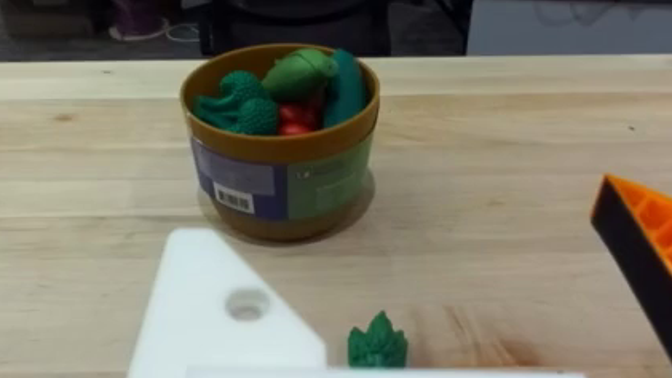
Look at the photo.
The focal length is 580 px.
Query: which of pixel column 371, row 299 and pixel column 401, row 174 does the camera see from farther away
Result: pixel column 401, row 174
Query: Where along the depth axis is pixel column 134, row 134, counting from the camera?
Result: around 21.1in
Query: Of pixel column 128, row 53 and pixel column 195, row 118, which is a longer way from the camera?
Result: pixel column 128, row 53
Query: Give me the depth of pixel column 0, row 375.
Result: around 13.3in
